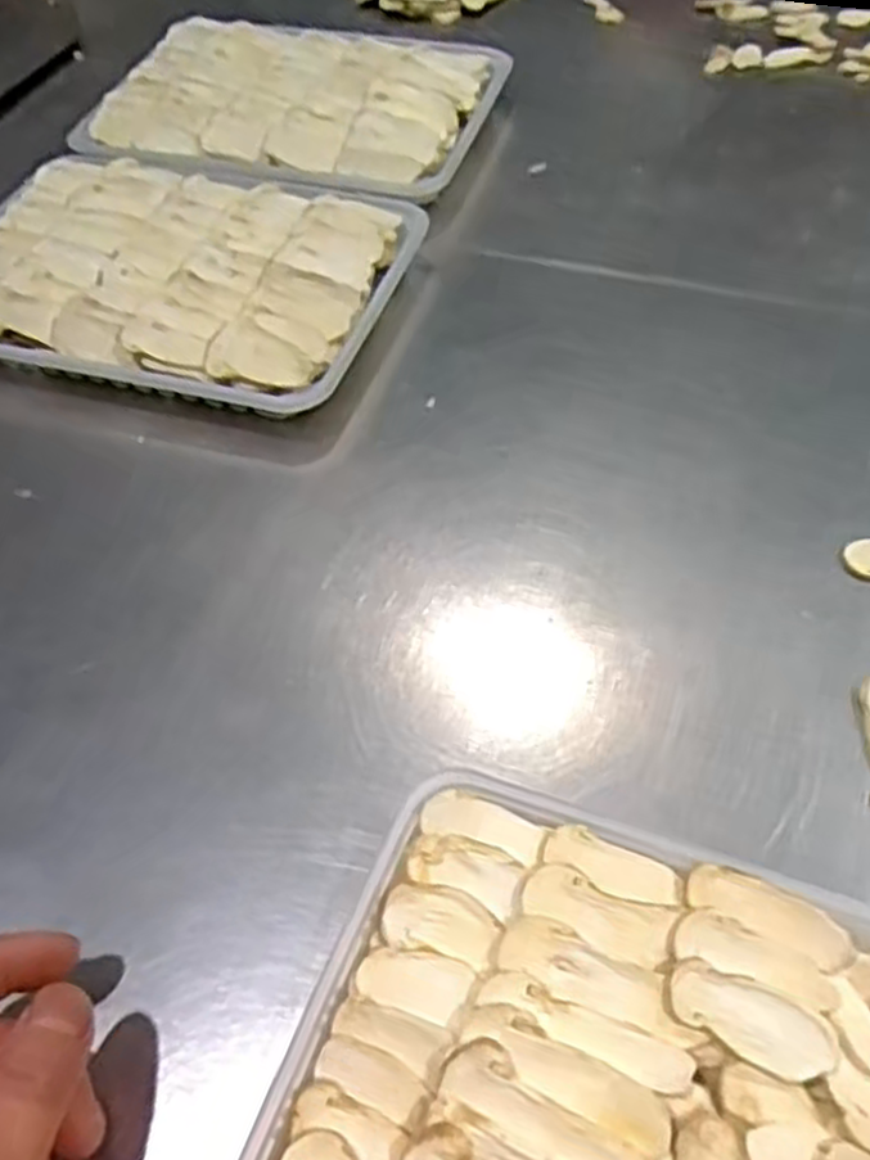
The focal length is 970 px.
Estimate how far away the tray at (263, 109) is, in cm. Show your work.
Edges: (69, 145), (512, 59)
Actual size ≈ 27.6 cm
Apparent size = √((512 - 69)² + (145 - 59)²) = 451 px
Distance from the camera = focal length × actual size / apparent size = 970 × 27.6 / 451 = 59.4 cm
